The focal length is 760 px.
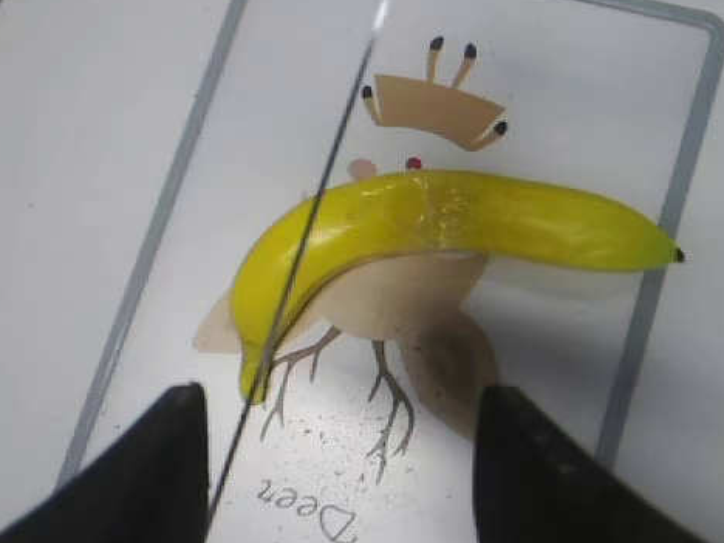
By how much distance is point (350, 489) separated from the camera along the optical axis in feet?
1.06

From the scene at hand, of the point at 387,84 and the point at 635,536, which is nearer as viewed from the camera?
the point at 635,536

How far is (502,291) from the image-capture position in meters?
0.33

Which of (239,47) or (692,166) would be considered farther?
(239,47)

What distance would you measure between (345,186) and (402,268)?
47mm

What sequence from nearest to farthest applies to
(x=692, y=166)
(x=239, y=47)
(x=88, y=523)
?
(x=88, y=523) < (x=692, y=166) < (x=239, y=47)

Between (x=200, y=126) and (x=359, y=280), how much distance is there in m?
0.10

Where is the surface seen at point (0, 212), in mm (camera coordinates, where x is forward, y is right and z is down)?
(359, -174, -28)

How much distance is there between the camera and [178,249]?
34.3 cm

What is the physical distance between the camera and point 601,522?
0.08 m

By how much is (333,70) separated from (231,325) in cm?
12.5

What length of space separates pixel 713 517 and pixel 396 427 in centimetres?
12.9

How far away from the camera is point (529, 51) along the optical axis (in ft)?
1.11

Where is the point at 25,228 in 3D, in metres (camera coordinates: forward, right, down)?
(0.357, -0.161, -0.021)

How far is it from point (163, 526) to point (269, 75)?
0.28m

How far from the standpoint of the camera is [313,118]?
342 millimetres

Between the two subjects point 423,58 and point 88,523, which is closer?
point 88,523

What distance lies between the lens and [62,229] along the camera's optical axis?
1.164 feet

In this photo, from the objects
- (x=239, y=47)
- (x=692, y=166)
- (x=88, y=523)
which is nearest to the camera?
(x=88, y=523)

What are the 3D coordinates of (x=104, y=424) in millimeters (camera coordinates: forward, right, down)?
(339, -115, 68)

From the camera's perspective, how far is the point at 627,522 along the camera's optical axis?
8.2 cm

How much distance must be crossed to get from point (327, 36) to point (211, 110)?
2.51 inches

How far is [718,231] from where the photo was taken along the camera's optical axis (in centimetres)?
32.5
